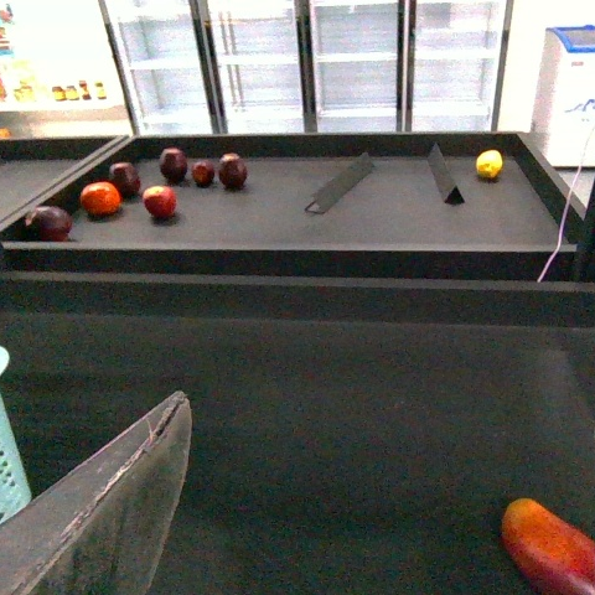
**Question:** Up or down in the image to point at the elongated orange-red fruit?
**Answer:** down

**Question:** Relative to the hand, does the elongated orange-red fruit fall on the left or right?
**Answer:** right

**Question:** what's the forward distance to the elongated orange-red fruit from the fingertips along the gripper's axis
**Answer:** 190 millimeters

